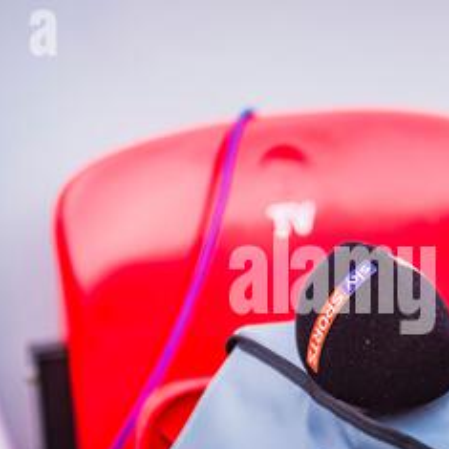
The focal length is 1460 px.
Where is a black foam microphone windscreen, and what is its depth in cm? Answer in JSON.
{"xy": [377, 331], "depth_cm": 99.1}
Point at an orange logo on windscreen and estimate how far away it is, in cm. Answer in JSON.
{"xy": [335, 310], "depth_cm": 100.1}
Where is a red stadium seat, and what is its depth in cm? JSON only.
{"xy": [274, 218], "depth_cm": 129.3}
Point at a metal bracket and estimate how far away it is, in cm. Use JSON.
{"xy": [58, 427], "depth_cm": 135.5}
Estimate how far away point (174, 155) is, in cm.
130.2
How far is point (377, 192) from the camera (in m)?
1.32
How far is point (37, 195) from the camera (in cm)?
138.0
